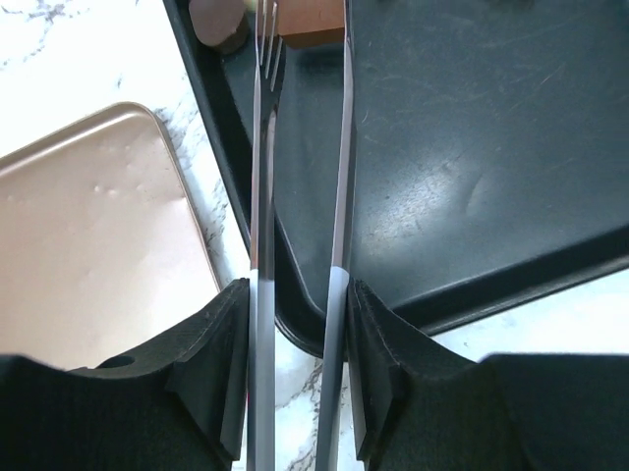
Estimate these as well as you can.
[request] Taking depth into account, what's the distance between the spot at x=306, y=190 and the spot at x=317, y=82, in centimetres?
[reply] about 6.2 cm
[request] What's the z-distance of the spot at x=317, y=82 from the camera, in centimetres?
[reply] about 21.7 cm
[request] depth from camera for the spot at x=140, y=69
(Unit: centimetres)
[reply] about 23.6 cm
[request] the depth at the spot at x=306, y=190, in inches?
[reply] about 8.3 in
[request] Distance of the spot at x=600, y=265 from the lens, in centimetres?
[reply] about 16.6 cm
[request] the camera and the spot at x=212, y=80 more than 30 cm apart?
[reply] no
